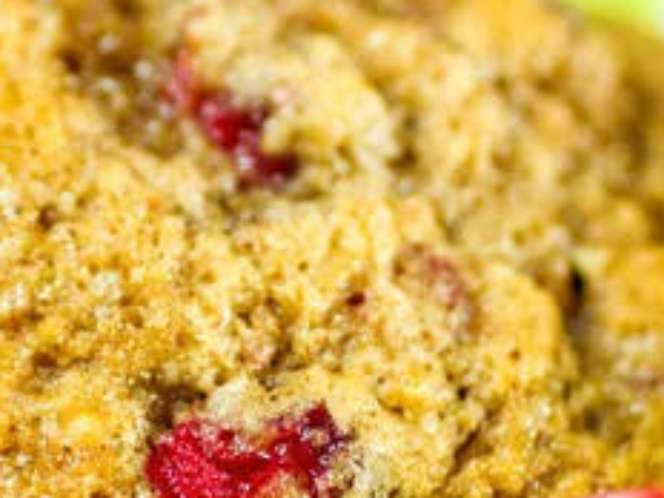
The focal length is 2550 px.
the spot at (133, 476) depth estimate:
16.4 centimeters
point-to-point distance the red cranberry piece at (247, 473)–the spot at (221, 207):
2.0 centimeters
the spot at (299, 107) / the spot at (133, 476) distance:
3.0 centimeters
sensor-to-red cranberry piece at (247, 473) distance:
16.4 centimeters
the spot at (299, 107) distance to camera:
17.7 centimeters
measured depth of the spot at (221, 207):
17.4 centimeters
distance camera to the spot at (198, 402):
16.7 centimeters
